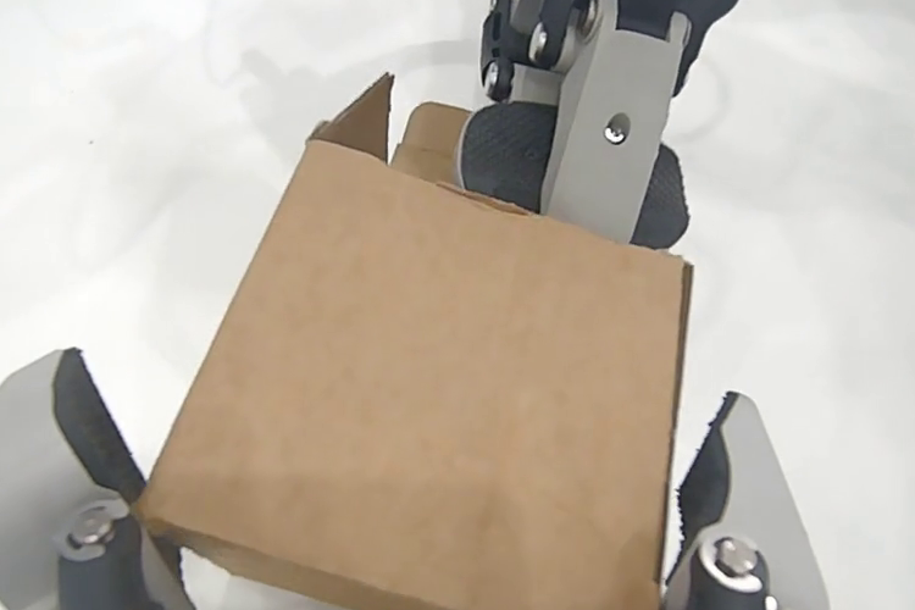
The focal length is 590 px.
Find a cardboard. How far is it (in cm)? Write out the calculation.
Pixel: (428, 415)
Edge pixels: (237, 291), (668, 489)
Size in pixels = √((668 − 237)² + (489 − 291)²) = 474 px
Actual size ≈ 8.4 cm
Depth = focal length × actual size / size in pixels = 590 × 8.4 / 474 = 10.5 cm
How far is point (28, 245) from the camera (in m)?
0.189
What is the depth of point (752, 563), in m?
0.083
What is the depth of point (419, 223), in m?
0.115
